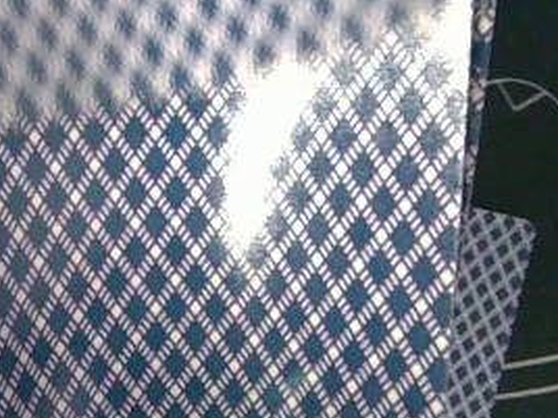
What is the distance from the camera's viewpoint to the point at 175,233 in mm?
72

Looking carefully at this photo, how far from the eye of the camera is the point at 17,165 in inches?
2.67

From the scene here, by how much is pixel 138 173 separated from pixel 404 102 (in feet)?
0.08

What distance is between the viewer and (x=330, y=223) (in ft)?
0.25

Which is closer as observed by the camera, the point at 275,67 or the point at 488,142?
the point at 275,67

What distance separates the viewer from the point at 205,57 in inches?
2.75

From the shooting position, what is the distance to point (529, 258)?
19.3 centimetres

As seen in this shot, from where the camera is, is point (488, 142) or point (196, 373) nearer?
point (196, 373)

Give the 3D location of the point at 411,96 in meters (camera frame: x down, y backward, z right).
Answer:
(-0.010, -0.073, 0.011)

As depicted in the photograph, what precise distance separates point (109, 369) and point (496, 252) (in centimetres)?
13.2

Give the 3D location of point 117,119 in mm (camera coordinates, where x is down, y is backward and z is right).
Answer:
(-8, -69, -14)

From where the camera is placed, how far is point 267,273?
7.5 centimetres

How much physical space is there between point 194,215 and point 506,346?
132 millimetres

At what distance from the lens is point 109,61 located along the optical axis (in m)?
0.07

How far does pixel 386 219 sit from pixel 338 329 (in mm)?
11

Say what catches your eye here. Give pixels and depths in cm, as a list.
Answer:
- deck (163, 385): 7.4 cm

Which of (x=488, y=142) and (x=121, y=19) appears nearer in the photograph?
(x=121, y=19)

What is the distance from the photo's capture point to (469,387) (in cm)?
18.7
